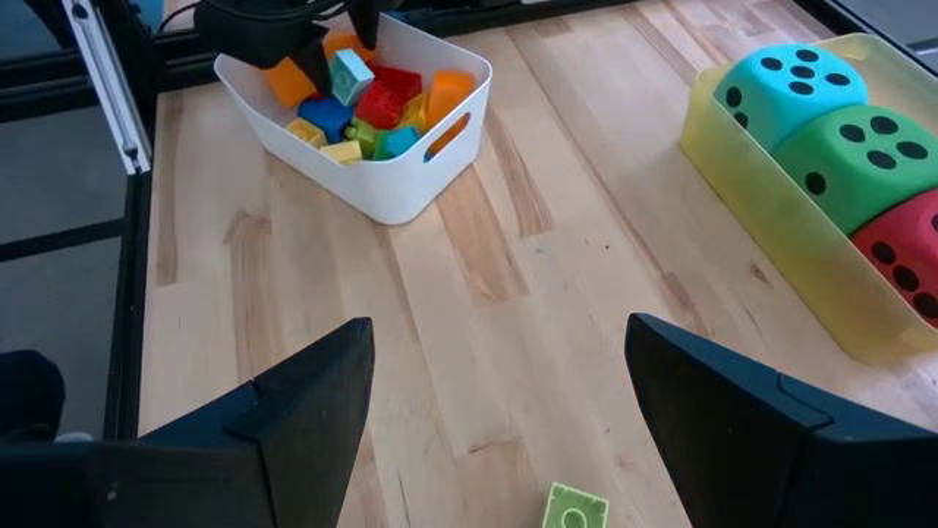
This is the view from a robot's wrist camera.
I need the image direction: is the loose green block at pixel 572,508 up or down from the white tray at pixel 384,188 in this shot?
Down
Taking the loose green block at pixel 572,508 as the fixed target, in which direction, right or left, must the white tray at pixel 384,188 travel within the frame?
Right
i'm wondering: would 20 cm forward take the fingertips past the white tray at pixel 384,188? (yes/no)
No
